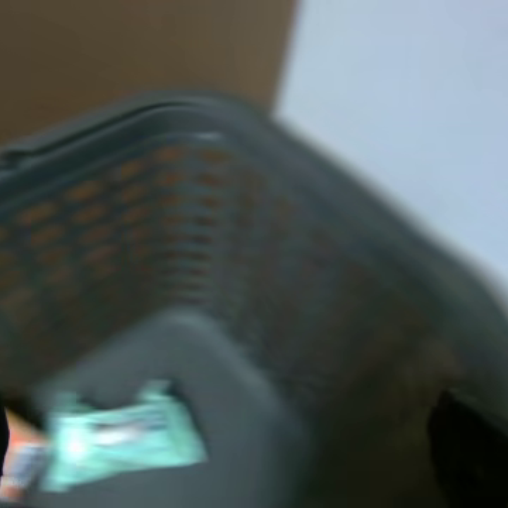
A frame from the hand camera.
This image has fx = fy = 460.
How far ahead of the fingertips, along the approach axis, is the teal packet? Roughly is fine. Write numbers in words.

twenty-two centimetres

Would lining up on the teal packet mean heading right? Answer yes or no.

no

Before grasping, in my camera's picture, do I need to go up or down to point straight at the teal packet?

down

